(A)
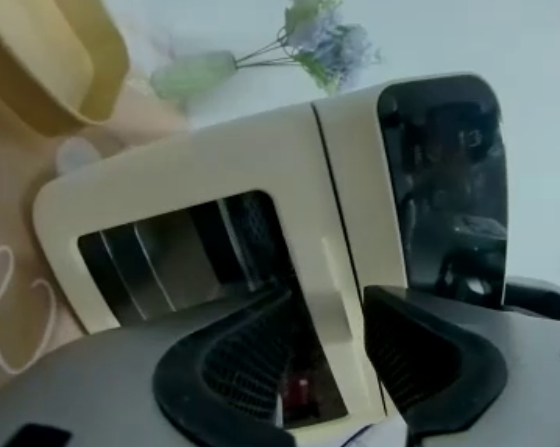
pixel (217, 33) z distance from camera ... 32.8 centimetres
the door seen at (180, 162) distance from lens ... 9.9 centimetres
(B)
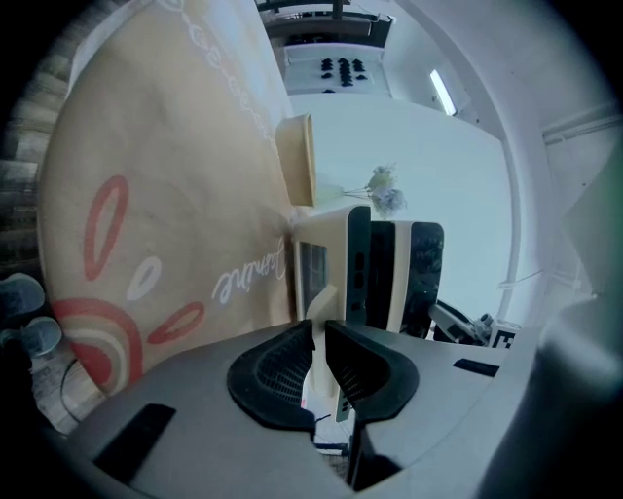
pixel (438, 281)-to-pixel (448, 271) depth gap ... 37.0 centimetres
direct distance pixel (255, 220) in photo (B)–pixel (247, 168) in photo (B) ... 4.8 centimetres
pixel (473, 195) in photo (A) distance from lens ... 9.2 centimetres
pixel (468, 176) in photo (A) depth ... 8.9 centimetres
